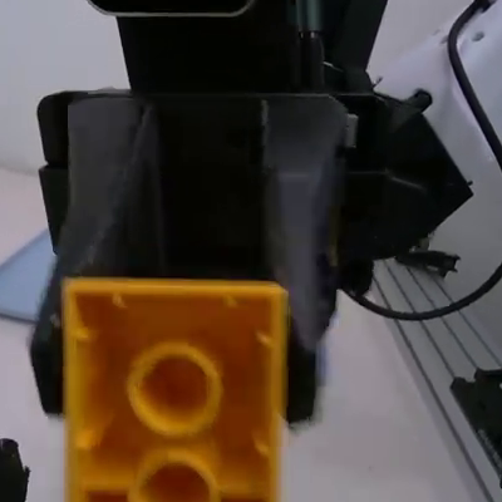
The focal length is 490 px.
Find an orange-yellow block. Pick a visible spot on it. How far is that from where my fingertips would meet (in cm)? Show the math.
Where the fingertips would meet: at (261, 468), depth ≈ 9.5 cm
Orange-yellow block: at (175, 362), depth ≈ 6.6 cm
Ahead = object depth − fingertip depth = 6.6 − 9.5 = -2.9 cm
Right of the fingertips ≈ -1.2 cm
Down from the fingertips ≈ -2.5 cm
Distance = √(ahead² + right² + down²) = √((-2.9)² + (-1.2)² + (-2.5)²) = 4.0 cm
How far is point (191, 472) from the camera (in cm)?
6.5
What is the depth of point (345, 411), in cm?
49.5
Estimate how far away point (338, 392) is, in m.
0.52
